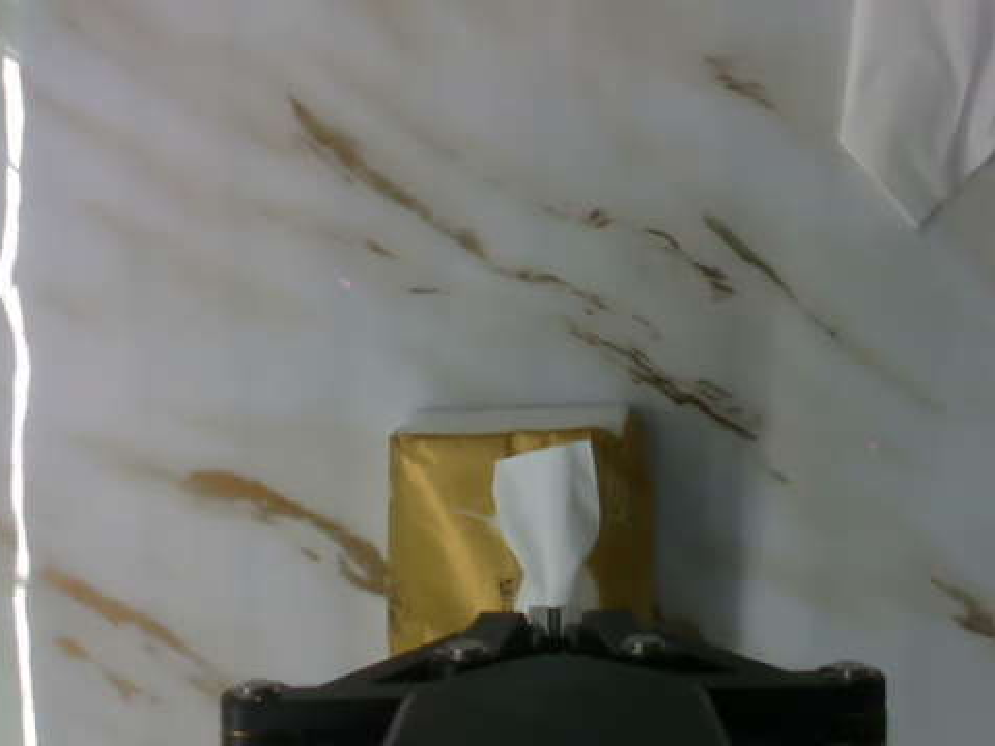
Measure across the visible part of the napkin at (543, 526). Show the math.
Real span ≈ 3.4 cm
Edges: (499, 530), (600, 521)
Span in pixels = sqrt((600 - 499)^2 + (530 - 521)^2) = 101 px
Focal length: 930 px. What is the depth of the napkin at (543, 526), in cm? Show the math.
Distance from the camera = focal length * real span / span in pixels = 930 * 3.4 / 101 = 31.3 cm
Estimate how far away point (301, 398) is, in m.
0.376
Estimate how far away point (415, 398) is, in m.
0.375
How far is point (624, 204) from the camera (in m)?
0.368
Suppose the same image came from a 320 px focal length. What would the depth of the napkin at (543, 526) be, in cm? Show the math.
Distance from the camera = focal length * real span / span in pixels = 320 * 3.4 / 101 = 10.8 cm
